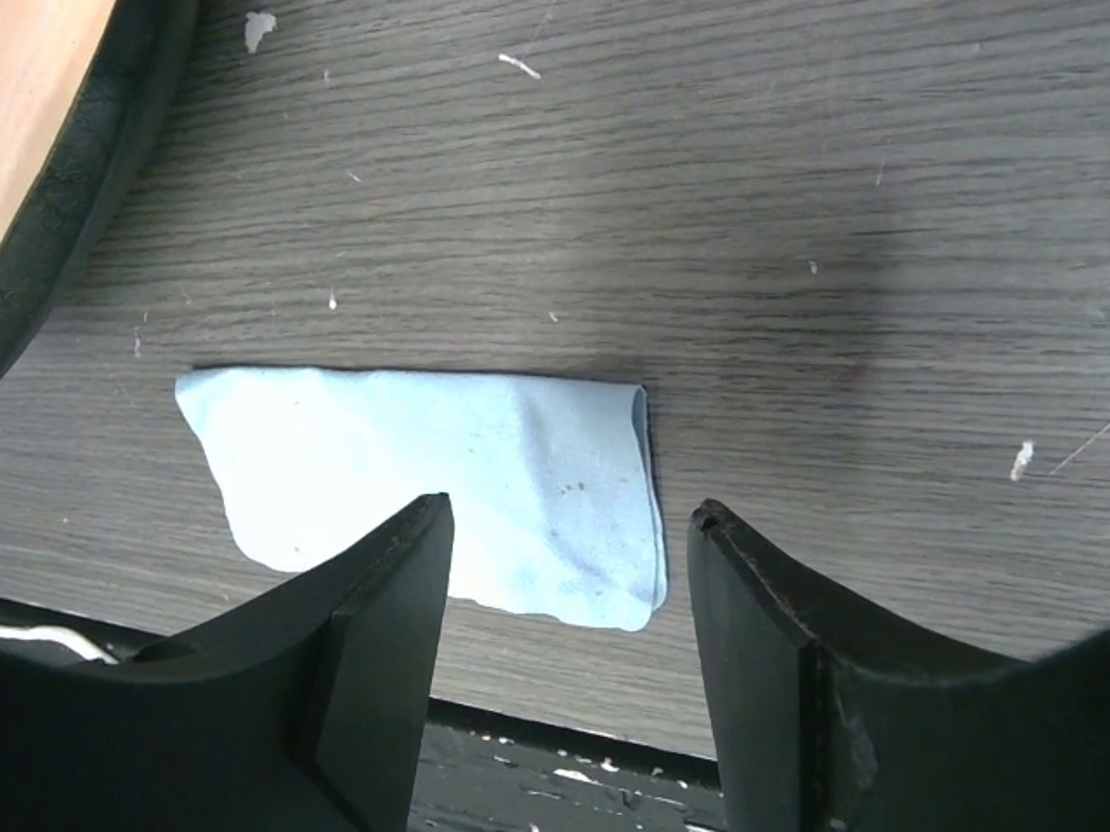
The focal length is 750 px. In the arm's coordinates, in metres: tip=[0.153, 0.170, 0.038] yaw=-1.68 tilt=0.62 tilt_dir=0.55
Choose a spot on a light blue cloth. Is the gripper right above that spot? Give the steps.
Light blue cloth: at (330, 442)
Spot straight below the gripper: (614, 459)
Gap right in the image ≈ -0.083 m
Gap up in the image ≈ -0.010 m (measured in the arm's xy plane; from this camera angle, the point appears above the landing spot)
Image right, in the arm's axes = (cos(yaw), sin(yaw)) = (cos(-1.68), sin(-1.68)) = (-0.109, -0.994)
Image up, in the arm's axes = (-sin(yaw), cos(yaw)) = (0.994, -0.109)
Move = gap right * image right + gap up * image up = -0.083 * (-0.109, -0.994) + (-0.010) * (0.994, -0.109) = (-0.001, 0.084) m
Target = tip + move = (0.153, 0.170) + (-0.001, 0.084) = (0.152, 0.254) m
Distance to move = sqrt((-0.001)^2 + 0.084^2) = 0.084 m
Lined up (within 0.02 m)? 0.084 >= 0.02, so no
